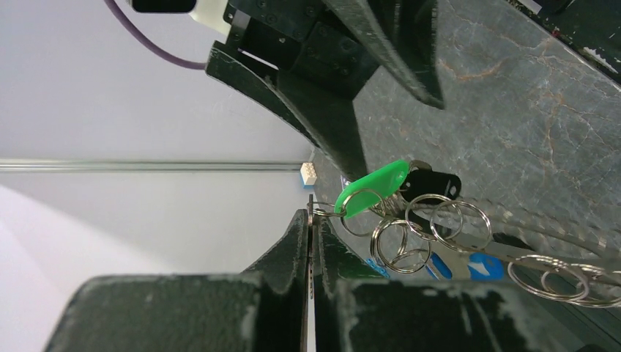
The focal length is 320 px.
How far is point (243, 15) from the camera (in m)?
0.188
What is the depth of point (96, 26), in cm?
61.8
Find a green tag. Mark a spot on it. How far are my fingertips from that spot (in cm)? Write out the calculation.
Where the fingertips would meet: pixel (311, 216), depth ≈ 14.9 cm
Green tag: pixel (384, 180), depth ≈ 16.1 cm
Ahead = object depth − fingertip depth = 16.1 − 14.9 = 1.2 cm
Right of the fingertips ≈ 3.7 cm
Down from the fingertips ≈ -1.7 cm
Straight-line distance = √(ahead² + right² + down²) = √(1.2² + 3.7² + (-1.7)²) = 4.2 cm
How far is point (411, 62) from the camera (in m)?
0.138
